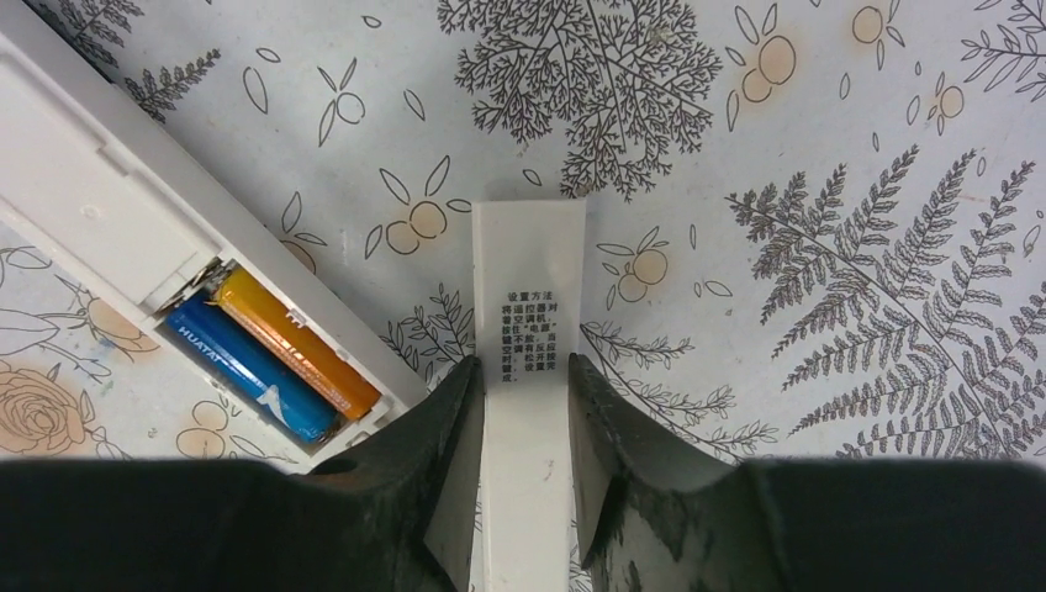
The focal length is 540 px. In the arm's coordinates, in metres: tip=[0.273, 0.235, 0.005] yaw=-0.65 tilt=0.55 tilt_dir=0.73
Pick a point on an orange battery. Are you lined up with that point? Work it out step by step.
Orange battery: at (244, 299)
Where the gripper would land: (524, 364)
Offset right in the picture ~ -0.062 m
Offset up in the picture ~ 0.029 m
Picture right, in the arm's axes = (cos(yaw), sin(yaw)) = (cos(-0.65), sin(-0.65)) = (0.796, -0.605)
Picture up, in the arm's axes = (-sin(yaw), cos(yaw)) = (0.605, 0.796)
Move = offset right * picture right + offset up * picture up = -0.062 * (0.796, -0.605) + 0.029 * (0.605, 0.796) = (-0.032, 0.061) m
Target = tip + move = (0.273, 0.235) + (-0.032, 0.061) = (0.241, 0.296) m
Length of the move = sqrt((-0.032)**2 + 0.061**2) = 0.069 m
Lined up (within 0.02 m)? 0.069 >= 0.02, so no
